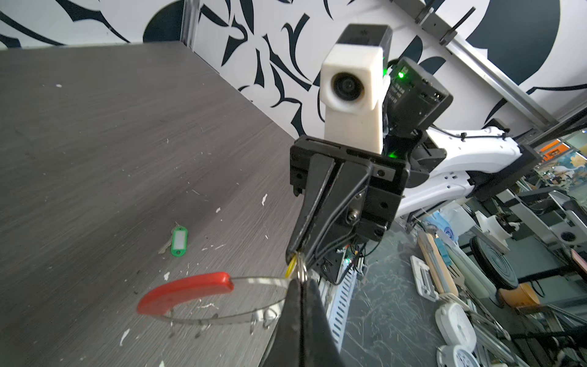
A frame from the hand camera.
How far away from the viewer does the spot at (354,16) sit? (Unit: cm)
Around 54.7 centimeters.
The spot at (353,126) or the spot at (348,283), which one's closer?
The spot at (353,126).
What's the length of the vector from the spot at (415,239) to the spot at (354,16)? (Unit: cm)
Around 67.9 centimeters.
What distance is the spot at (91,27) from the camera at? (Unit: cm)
Around 51.3 centimeters.
